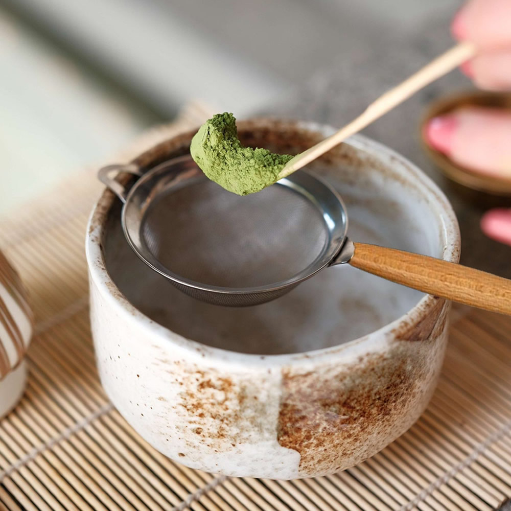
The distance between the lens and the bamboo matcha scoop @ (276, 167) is 0.308 m.
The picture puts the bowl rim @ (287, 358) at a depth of 0.281 m.
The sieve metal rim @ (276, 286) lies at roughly 0.329 m from the camera.
